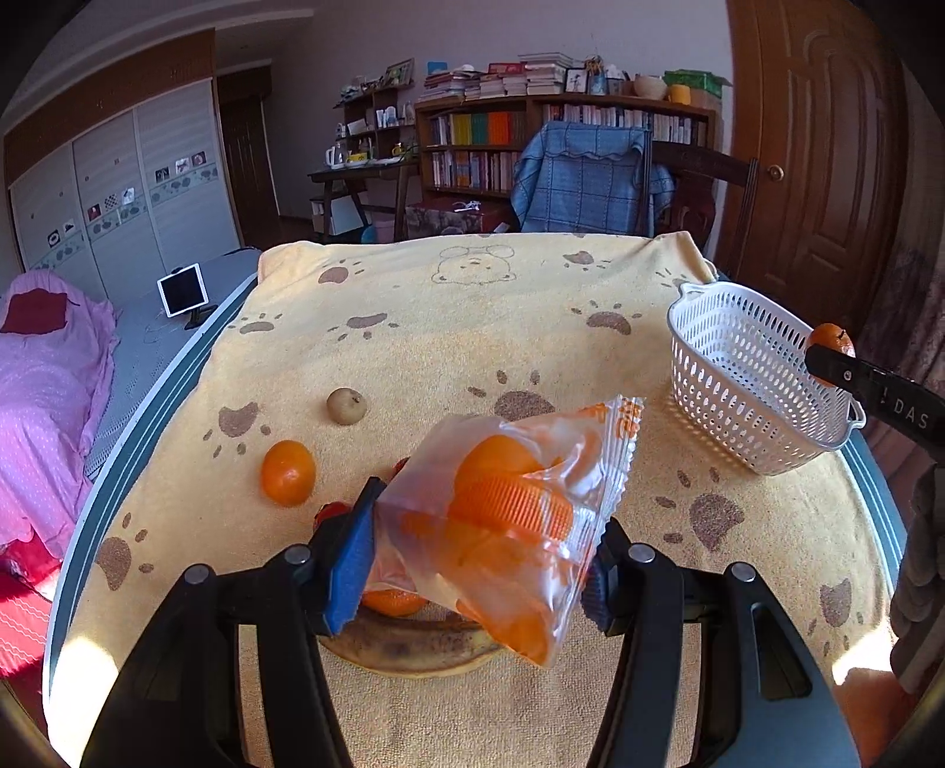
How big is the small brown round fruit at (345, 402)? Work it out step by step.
True size ≈ 2.7 cm
Edge pixels: (342, 387), (351, 424)
Apparent size = √((351 − 342)² + (424 − 387)²) = 38 px
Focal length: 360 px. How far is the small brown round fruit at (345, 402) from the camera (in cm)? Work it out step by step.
Distance = focal length × true size / apparent size = 360 × 2.7 / 38 = 25.6 cm
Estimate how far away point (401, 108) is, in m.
1.945
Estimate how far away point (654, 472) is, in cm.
21.3
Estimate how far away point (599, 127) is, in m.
1.003
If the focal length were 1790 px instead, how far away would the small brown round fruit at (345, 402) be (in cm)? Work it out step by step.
Distance = focal length × true size / apparent size = 1790 × 2.7 / 38 = 127.2 cm
